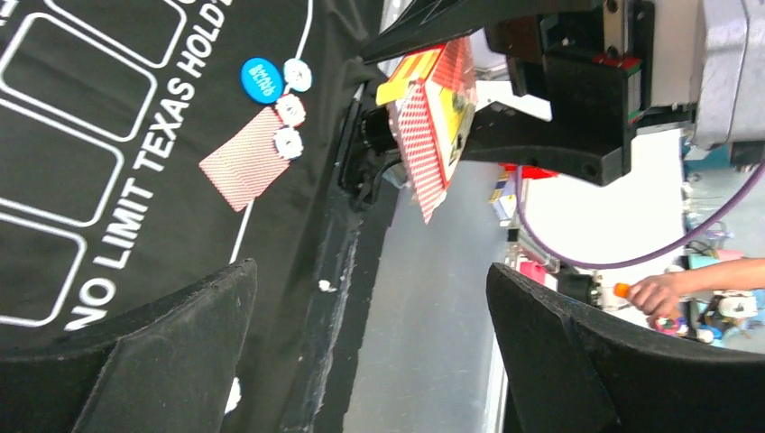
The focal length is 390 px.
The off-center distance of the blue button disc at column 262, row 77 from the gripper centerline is 13 centimeters to the left.
